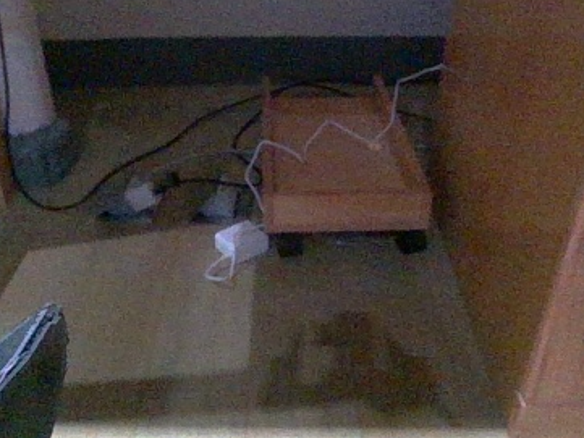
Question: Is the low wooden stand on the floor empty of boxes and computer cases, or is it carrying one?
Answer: The wooden stand is not carrying any box or computer case.

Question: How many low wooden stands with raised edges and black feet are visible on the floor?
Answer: There is one such wooden stand.

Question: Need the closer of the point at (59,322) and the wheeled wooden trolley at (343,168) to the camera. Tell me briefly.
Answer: The point at (59,322), it seems.

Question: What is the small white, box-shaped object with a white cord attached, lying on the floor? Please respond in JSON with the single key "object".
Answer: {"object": "power adapter"}

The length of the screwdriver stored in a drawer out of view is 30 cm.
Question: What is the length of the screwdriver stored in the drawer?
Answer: The screwdriver is 30 cm long.

